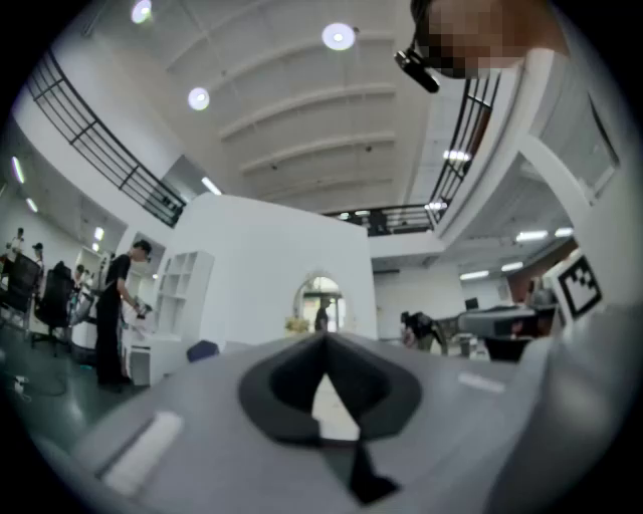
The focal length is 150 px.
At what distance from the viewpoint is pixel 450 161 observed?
90.13 inches

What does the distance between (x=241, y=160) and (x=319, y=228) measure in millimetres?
5072

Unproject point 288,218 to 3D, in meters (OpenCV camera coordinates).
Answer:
(-0.413, -0.480, 1.808)

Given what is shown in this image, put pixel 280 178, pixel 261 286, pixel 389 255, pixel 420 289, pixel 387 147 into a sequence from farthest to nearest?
pixel 280 178 > pixel 387 147 > pixel 420 289 > pixel 389 255 > pixel 261 286

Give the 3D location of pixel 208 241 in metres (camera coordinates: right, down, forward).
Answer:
(-1.771, -0.246, 2.026)

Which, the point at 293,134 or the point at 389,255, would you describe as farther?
the point at 293,134

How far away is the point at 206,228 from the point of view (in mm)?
2183

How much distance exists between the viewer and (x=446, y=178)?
7.800ft

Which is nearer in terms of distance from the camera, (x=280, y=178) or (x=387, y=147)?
(x=387, y=147)

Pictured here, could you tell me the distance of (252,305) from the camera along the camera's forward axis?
1429 millimetres

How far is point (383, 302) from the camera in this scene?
137.39 inches

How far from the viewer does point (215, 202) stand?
2478mm

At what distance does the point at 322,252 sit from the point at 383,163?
190.82 inches

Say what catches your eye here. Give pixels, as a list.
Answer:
- distant mirror [323, 302]

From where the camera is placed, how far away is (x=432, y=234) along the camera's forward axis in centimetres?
281.8

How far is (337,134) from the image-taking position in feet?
12.635

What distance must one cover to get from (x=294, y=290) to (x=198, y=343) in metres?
1.338

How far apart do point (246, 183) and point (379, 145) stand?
501.9cm
